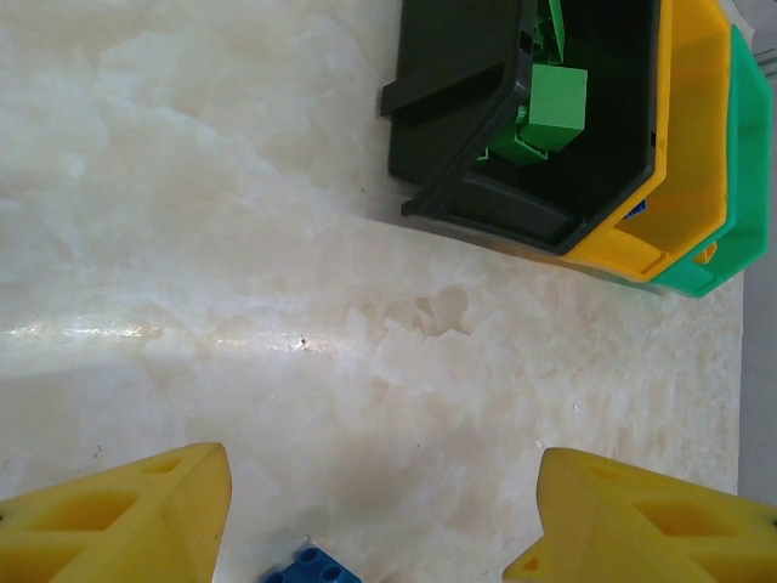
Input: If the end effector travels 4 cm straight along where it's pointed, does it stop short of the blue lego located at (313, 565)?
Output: yes
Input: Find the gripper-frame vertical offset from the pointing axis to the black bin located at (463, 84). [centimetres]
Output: Just 6 cm up.
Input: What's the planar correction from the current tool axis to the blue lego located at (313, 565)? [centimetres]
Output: Move 3 cm to the left and 11 cm down.
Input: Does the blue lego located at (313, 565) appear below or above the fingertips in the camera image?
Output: The blue lego located at (313, 565) appears below the fingertips in the camera image.
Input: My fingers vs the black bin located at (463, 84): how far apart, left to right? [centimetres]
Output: I'd say 3 cm to the right.
